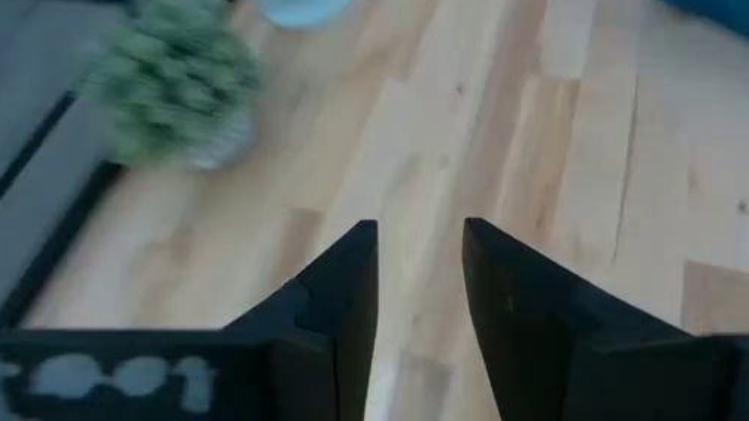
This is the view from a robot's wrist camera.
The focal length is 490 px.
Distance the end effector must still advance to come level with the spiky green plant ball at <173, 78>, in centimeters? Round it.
26 cm.
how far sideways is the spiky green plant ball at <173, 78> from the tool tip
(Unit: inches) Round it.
7 in to the left.
